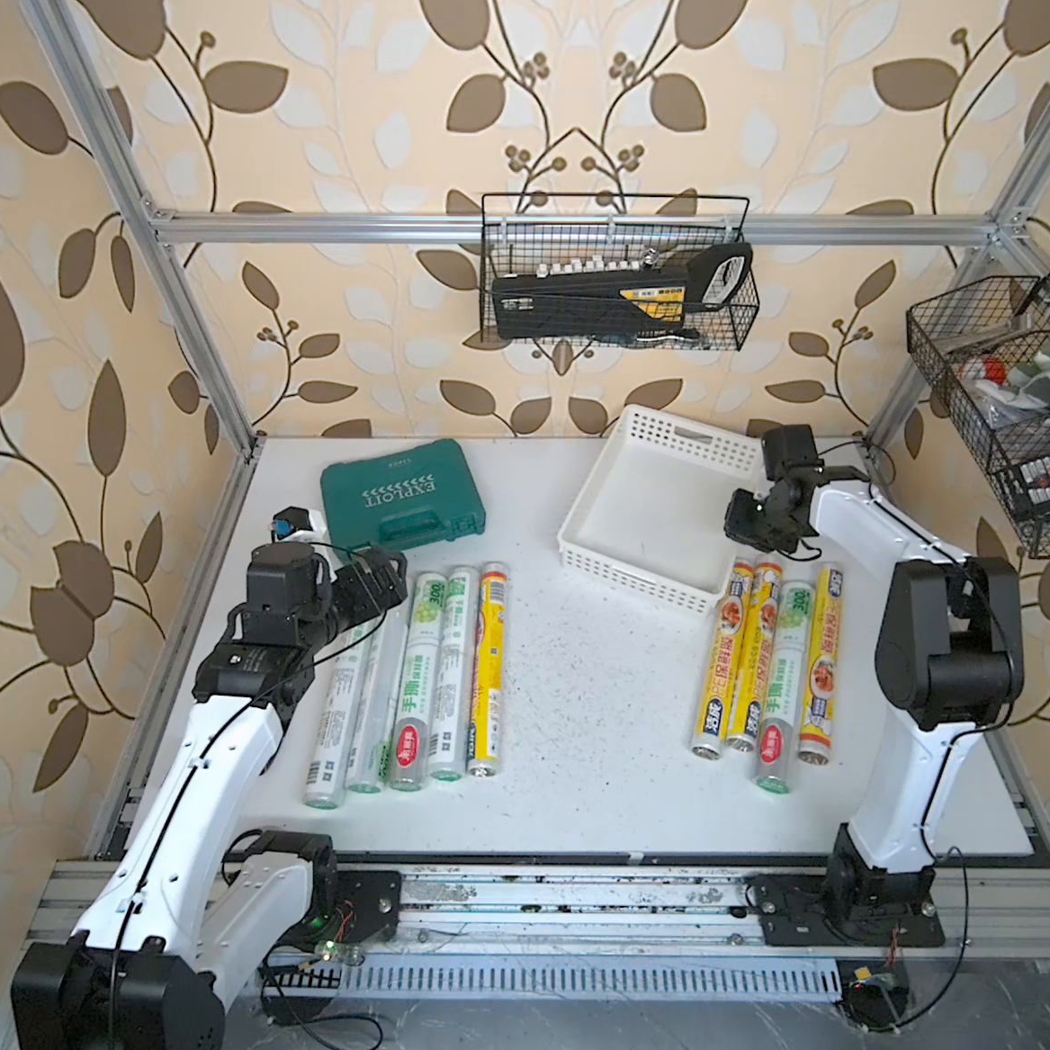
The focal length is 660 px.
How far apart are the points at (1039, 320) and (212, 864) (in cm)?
106.0
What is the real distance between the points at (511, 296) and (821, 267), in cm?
48.8
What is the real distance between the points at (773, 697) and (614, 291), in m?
0.566
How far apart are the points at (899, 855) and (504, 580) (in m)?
0.582
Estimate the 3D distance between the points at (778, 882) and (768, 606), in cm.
35.7
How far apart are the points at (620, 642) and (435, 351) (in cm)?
56.5
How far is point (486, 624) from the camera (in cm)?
95.0
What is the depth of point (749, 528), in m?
0.905
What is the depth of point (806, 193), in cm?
90.6
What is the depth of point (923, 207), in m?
0.922
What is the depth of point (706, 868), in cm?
78.4
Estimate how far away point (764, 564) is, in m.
1.017
